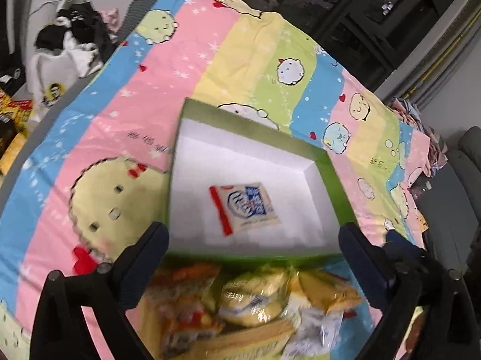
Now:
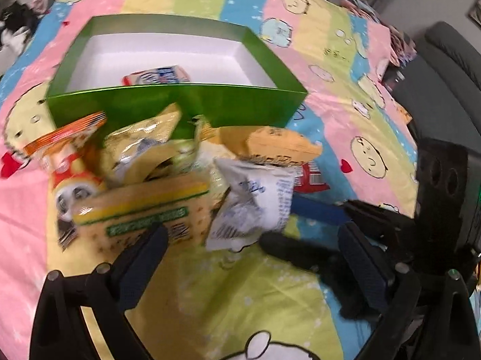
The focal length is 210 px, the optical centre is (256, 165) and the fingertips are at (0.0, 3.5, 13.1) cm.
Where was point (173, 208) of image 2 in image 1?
[267, 343]
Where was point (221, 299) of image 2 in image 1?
out of view
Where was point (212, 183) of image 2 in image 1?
[295, 326]
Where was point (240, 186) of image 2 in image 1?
[312, 327]
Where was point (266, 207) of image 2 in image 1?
[326, 344]
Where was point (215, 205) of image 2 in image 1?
[290, 335]
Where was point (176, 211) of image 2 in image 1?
[269, 344]
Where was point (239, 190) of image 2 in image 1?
[309, 328]
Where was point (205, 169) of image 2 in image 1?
[291, 315]
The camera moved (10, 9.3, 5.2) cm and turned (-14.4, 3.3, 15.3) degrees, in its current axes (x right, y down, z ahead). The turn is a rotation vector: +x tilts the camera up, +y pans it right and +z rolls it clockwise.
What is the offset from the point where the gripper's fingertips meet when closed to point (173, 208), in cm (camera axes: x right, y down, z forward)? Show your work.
In image 1: (267, 343)
Lens distortion: too large to triangulate
Depth by eye ~ 13.6 cm
Right of the camera ~ -5.8 cm
Down from the camera ~ 3.0 cm
From the fingertips = (right, down, depth) - fingertips = (-5.8, 3.0, 13.6) - (0.0, 3.5, 13.1) = (-5.8, -0.5, 0.5) cm
If I closed now, would that point be between the fingertips? no
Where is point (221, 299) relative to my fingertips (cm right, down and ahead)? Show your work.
In image 1: out of view, so can't triangulate
Depth by eye ~ 13.5 cm
Right of the camera ~ -2.6 cm
Down from the camera ~ 10.3 cm
From the fingertips = (right, down, depth) - fingertips = (-2.6, 10.3, 13.5) - (0.0, 3.5, 13.1) = (-2.6, 6.8, 0.4) cm
If I closed now, would that point be between the fingertips? no
